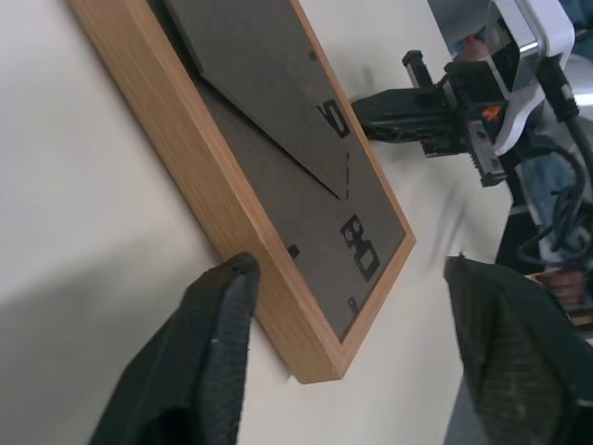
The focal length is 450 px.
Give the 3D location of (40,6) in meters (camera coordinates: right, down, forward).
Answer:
(-0.074, -0.063, 0.132)

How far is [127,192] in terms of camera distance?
134mm

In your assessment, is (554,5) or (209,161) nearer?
(209,161)

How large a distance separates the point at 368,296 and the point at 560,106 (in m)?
0.15

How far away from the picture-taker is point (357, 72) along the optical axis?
0.33 metres

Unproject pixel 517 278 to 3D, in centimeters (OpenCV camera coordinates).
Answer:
(4.1, 1.0, 8.1)

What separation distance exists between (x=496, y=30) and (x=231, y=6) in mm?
161

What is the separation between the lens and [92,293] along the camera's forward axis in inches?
4.60

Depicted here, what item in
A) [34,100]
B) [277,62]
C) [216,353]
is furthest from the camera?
[277,62]

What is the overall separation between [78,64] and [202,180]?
50 mm

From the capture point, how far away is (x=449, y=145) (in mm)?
305

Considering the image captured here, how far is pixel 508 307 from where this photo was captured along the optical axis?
7.2 cm

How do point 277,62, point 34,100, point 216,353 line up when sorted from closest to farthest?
point 216,353, point 34,100, point 277,62

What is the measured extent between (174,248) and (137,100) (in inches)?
1.83

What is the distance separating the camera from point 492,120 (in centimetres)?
27.8

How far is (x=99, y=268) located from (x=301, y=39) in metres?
0.15

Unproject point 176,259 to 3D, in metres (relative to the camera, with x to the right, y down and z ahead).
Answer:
(-0.037, 0.011, 0.139)

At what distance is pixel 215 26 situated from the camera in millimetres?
147

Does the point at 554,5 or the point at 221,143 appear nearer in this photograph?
the point at 221,143

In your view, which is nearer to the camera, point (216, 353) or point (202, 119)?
point (216, 353)

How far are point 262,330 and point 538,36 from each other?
20.3 centimetres

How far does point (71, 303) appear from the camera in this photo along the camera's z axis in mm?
112

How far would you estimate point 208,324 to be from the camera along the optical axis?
0.07 m
